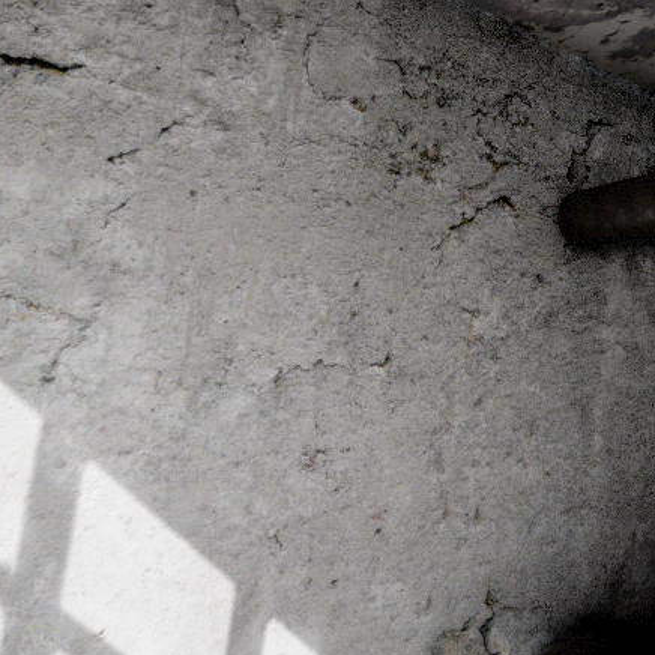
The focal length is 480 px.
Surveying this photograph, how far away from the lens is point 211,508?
367 centimetres

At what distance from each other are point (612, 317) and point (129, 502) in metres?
4.85

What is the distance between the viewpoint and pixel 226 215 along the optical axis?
11.7 ft

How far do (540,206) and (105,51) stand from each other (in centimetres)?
392

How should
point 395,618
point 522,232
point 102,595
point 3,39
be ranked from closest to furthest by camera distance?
point 3,39 < point 102,595 < point 395,618 < point 522,232

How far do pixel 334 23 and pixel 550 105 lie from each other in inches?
94.0

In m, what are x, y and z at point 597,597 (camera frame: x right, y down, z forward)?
(2.87, 2.83, 5.08)

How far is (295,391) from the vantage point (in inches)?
151

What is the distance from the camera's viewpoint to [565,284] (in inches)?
187

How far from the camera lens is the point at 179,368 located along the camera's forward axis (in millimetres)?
3537

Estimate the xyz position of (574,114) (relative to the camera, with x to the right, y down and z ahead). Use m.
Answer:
(2.62, -2.26, 4.69)

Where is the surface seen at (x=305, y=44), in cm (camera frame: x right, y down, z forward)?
(-16, -227, 369)

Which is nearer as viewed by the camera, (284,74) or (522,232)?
(284,74)

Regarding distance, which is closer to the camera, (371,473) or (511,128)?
(371,473)

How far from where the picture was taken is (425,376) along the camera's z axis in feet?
13.9

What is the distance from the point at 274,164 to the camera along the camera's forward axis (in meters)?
3.67

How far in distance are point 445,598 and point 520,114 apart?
4.58m

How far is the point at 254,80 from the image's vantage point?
358 centimetres

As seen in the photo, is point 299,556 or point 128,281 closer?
point 128,281

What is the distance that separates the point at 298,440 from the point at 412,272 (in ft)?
5.52

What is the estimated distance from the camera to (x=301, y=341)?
12.5ft

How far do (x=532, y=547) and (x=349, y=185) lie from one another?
12.8ft

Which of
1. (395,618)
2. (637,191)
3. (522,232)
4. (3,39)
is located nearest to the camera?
(3,39)
